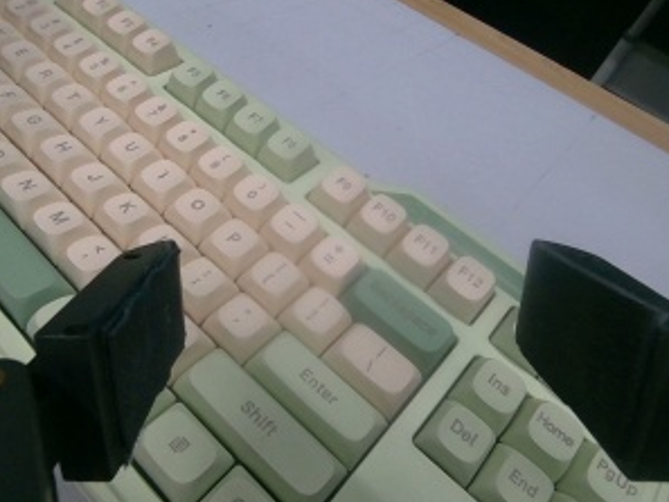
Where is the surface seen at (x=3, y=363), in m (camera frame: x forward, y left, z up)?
(0.065, 0.046, -0.016)

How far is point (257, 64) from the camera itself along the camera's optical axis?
296 millimetres

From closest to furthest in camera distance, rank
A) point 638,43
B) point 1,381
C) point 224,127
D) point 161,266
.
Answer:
point 1,381 < point 161,266 < point 224,127 < point 638,43

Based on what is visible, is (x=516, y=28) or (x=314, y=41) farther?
(x=516, y=28)

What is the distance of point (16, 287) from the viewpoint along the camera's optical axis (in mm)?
137

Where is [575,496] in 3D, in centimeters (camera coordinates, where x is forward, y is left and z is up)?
(13.6, -6.6, -6.7)

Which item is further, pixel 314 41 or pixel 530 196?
pixel 314 41

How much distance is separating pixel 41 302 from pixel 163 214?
1.95 inches

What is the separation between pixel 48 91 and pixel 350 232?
0.443ft

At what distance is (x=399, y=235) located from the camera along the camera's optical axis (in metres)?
0.18

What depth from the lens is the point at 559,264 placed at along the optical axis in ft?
0.29

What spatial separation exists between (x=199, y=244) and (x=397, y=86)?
0.20 meters

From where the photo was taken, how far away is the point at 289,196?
185 millimetres

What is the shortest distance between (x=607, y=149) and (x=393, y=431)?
0.898ft

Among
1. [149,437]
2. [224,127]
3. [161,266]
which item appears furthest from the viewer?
[224,127]

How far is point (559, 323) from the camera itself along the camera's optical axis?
0.09m

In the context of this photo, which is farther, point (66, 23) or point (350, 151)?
point (350, 151)

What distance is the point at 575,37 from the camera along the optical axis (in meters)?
1.47

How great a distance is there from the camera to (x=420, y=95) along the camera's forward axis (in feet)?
1.04

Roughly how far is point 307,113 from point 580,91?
251 millimetres

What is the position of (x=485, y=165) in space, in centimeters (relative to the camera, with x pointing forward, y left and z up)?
(28.4, -8.6, 4.9)

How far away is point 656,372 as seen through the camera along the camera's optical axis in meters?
0.07

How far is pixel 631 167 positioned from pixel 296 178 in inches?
9.57
